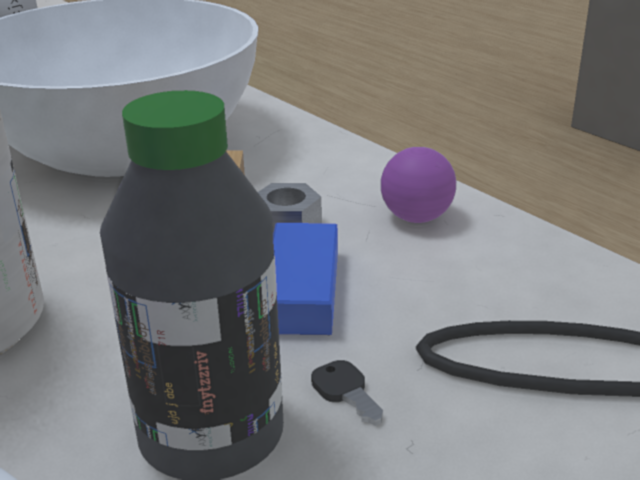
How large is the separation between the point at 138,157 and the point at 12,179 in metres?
0.117

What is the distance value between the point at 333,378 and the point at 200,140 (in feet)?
0.416

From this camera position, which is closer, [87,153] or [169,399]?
[169,399]

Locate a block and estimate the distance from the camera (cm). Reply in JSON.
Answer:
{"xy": [305, 277], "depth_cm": 35.8}

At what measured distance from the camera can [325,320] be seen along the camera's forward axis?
1.134 feet

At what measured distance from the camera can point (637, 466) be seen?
0.283 metres

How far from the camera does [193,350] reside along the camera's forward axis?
0.252 metres

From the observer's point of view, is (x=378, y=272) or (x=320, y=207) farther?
(x=320, y=207)

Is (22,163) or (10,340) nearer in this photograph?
(10,340)

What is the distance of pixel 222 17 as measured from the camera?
0.540 m

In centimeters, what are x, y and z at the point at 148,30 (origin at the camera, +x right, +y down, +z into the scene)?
(-11.9, -14.6, 56.8)

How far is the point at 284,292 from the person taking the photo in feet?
1.141

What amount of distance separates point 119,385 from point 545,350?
175mm

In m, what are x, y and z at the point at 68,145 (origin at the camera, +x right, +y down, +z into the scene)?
(-0.135, -0.051, 0.437)

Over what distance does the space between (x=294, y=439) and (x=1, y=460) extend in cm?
10.5

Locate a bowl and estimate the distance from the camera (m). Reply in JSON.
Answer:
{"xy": [109, 57], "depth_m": 0.569}

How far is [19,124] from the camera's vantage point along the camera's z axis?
43.0cm

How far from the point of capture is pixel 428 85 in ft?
7.973

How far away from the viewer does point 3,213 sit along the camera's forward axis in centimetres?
32.1
